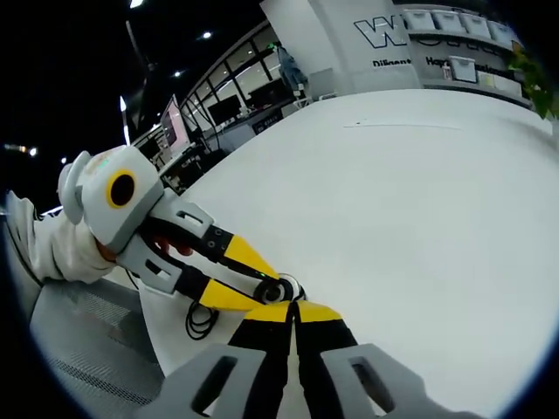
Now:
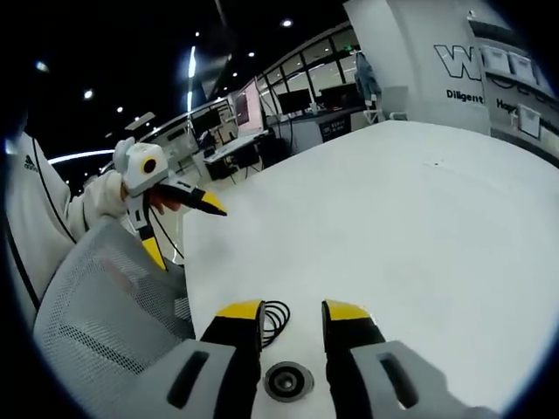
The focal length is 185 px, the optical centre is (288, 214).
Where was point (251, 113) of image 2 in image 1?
[177, 130]
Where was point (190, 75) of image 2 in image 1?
[122, 108]
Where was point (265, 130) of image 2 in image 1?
[192, 143]
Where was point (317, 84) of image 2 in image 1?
[246, 88]
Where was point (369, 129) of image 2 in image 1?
[294, 115]
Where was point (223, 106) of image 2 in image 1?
[159, 132]
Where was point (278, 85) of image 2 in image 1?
[208, 99]
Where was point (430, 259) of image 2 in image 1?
[358, 208]
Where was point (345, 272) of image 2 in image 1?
[267, 248]
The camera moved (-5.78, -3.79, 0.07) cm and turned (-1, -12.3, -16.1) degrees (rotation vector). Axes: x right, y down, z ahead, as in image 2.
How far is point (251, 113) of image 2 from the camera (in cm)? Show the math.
Match in image 1: (177, 130)
Lens distortion: too large to triangulate
Depth by eye ≈ 71.4 cm
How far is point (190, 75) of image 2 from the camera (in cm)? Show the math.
Match in image 1: (122, 108)
Lens distortion: too large to triangulate
Depth by eye ≈ 258.9 cm
